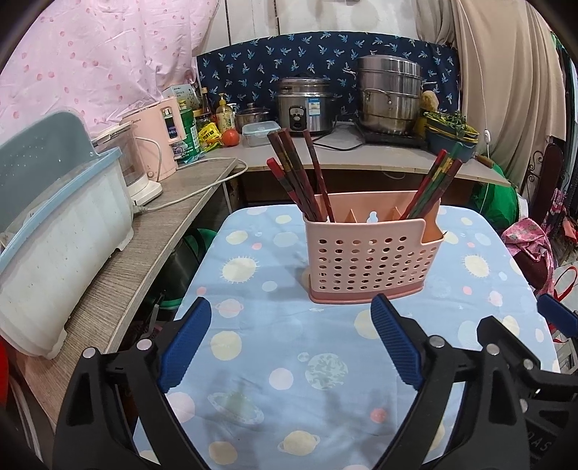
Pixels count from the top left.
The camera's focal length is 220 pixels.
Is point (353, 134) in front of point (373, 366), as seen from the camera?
no
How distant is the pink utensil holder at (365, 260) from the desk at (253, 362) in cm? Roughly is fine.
19cm
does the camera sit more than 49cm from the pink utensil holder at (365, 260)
no
